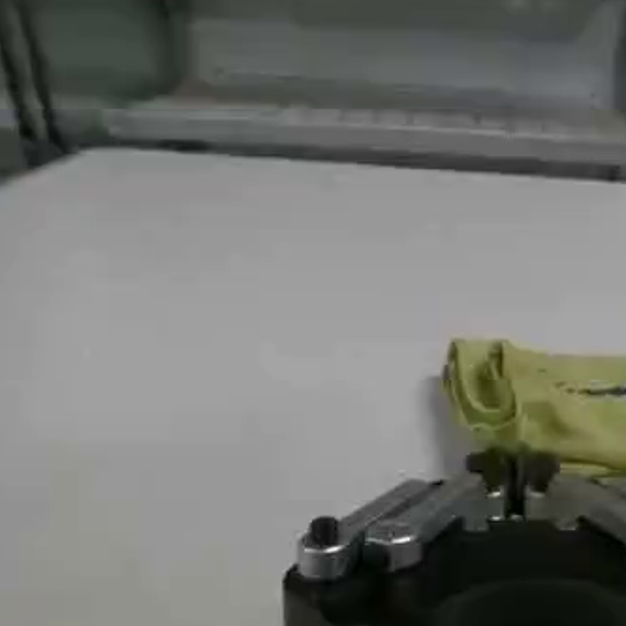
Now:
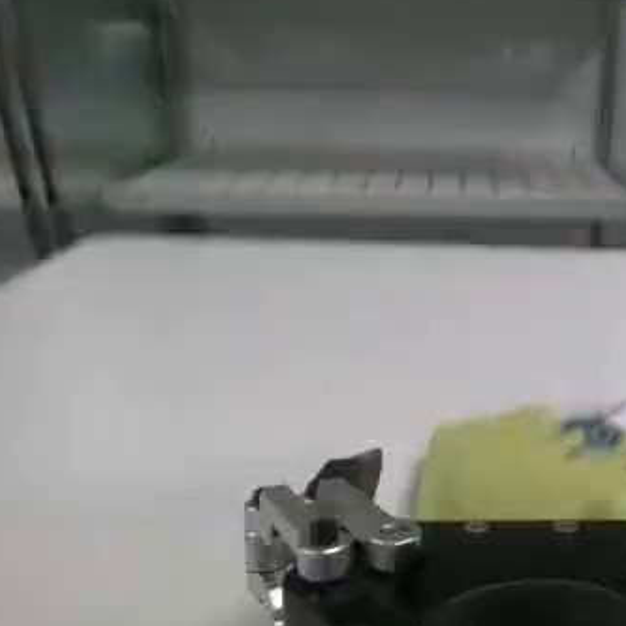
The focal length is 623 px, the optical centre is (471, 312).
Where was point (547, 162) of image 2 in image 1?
[563, 108]
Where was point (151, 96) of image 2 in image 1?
[153, 23]
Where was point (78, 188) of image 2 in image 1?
[76, 114]
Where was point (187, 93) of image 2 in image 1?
[191, 21]
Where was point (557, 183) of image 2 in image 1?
[573, 128]
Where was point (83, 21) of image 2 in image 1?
out of view
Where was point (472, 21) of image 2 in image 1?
out of view
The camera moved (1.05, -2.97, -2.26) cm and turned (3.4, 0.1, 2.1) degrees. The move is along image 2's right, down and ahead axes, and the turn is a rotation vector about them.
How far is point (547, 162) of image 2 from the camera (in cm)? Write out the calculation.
Match in image 1: (563, 108)
Lens distortion: small
Without the rotation = (563, 108) rotated by (-3.4, -0.1, -2.1) degrees = (554, 145)
Shift in y = 145 - 162 = -17 px
Pixels from centre = 145 - 312 = -167 px
Depth = (focal length · move down - pixels from centre · move ahead) / shift = (623 · (-2.97) - (-167) · (-2.26)) / (-17) = (-1850.31 - 377.42) / (-17) = -2227.73 / (-17) = 131.0 cm
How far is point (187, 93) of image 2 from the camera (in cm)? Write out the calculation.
Match in image 1: (191, 21)
Lens distortion: small
Without the rotation = (191, 21) rotated by (-3.4, -0.1, -2.1) degrees = (187, 75)
Shift in y = 75 - 93 = -18 px
Pixels from centre = 75 - 312 = -237 px
Depth = (focal length · move down - pixels from centre · move ahead) / shift = (623 · (-2.97) - (-237) · (-2.26)) / (-18) = (-1850.31 - 535.62) / (-18) = -2385.93 / (-18) = 132.6 cm
